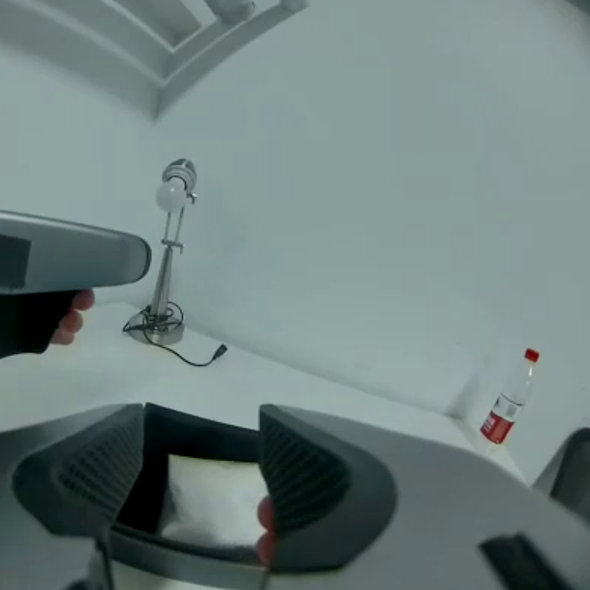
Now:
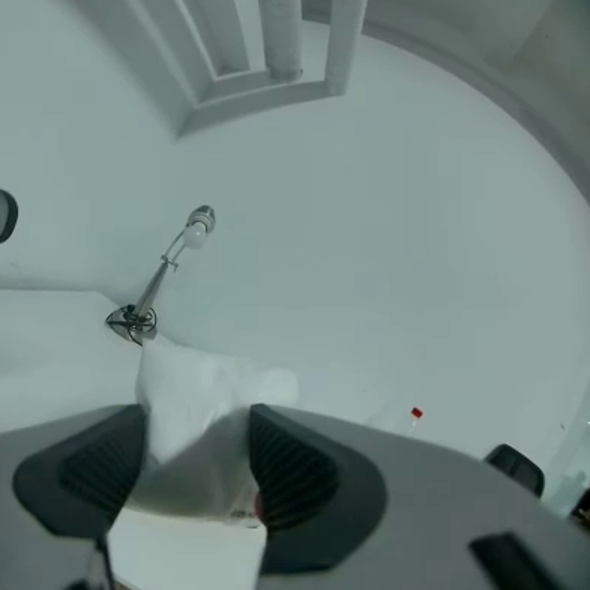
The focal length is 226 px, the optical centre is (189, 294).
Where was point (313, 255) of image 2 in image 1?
[343, 185]
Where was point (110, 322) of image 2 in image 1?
[128, 328]
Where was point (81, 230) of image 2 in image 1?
hidden
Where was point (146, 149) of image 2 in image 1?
[122, 142]
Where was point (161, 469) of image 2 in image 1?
moved
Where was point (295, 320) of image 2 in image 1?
[346, 273]
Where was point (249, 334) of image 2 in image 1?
[294, 305]
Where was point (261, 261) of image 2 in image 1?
[283, 213]
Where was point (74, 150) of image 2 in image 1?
[43, 166]
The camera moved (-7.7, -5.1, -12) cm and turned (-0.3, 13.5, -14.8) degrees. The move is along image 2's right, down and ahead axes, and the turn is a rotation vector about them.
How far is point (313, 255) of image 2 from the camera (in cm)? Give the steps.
In image 1: (343, 185)
Lens distortion: too large to triangulate
Depth by eye ≈ 63.0 cm
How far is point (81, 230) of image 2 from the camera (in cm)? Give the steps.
In image 1: hidden, so can't triangulate
Depth by eye ≈ 67.0 cm
